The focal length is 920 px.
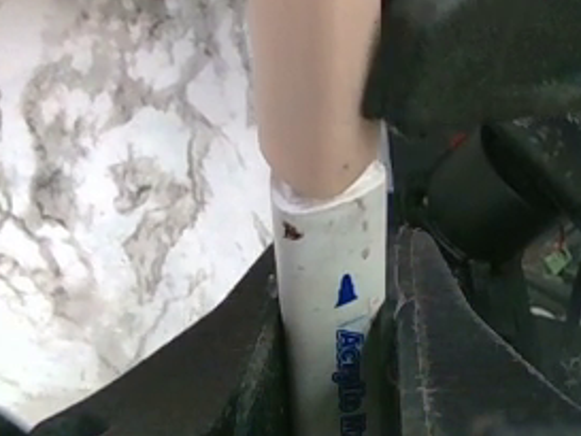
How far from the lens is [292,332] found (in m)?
0.107

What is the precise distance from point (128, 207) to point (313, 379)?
0.970 ft

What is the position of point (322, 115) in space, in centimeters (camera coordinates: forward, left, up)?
(8.7, -0.3, 1.0)

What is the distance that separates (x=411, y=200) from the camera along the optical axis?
18.08 inches

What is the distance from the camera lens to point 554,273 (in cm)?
48.7

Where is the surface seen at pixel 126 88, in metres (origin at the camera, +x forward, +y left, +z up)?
(0.428, 0.073, 0.060)

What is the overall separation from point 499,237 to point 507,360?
356mm

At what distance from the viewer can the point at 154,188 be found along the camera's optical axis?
0.408m

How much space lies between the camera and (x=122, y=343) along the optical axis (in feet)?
1.195

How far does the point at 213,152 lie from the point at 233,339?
33.9 cm

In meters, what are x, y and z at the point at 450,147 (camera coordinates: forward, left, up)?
(0.485, -0.086, 0.038)

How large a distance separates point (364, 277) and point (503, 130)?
0.309 metres

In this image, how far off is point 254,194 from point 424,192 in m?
0.086

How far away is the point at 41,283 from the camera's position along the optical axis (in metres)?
0.361

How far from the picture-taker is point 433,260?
12.6 cm

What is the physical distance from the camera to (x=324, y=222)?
0.095 m

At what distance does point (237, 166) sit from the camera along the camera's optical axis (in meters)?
0.435
